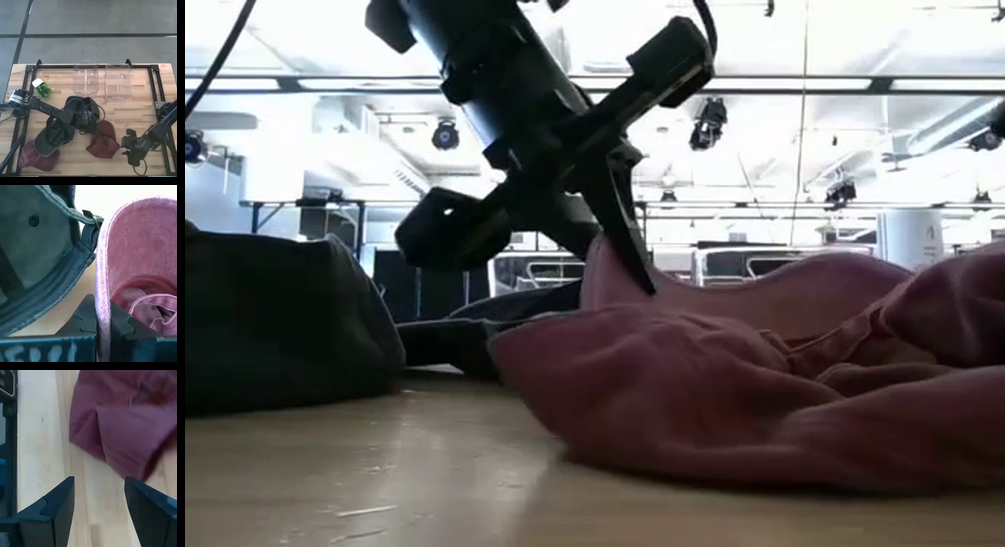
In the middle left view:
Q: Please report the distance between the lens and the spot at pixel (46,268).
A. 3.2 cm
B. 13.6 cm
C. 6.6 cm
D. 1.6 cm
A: B.
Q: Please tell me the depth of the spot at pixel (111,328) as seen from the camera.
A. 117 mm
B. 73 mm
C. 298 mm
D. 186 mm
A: B.
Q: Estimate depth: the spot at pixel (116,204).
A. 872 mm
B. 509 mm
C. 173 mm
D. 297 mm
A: C.
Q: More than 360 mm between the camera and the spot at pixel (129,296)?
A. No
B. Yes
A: A.
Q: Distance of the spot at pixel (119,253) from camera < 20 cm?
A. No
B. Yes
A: B.
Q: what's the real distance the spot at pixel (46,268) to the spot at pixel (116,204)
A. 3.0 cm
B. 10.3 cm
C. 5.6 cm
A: B.
